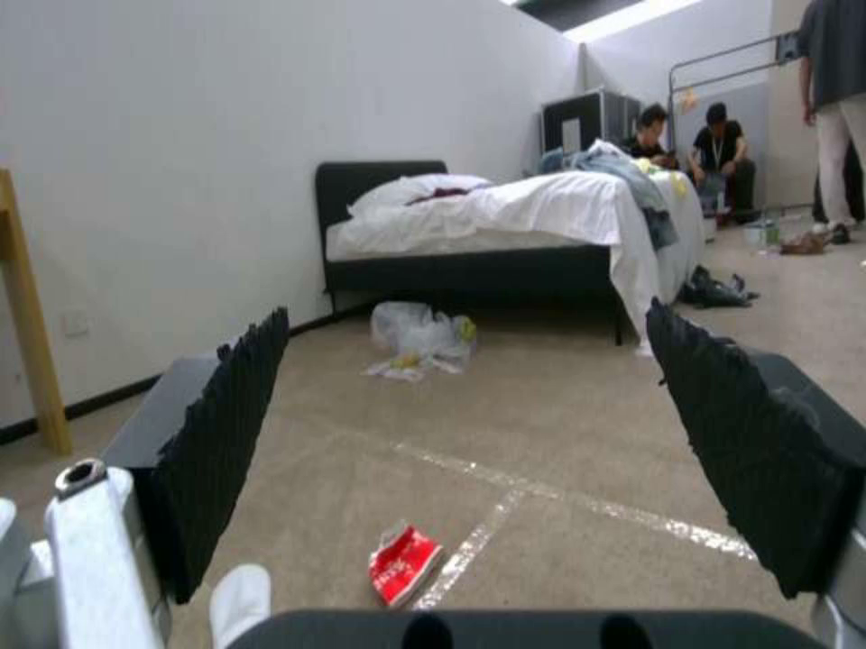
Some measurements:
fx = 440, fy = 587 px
Taking its longest dimension, the red wrapper measures about 6 in.
The red wrapper measures 4 in across.
In this image, the depth of the red wrapper is roughly 33 in.
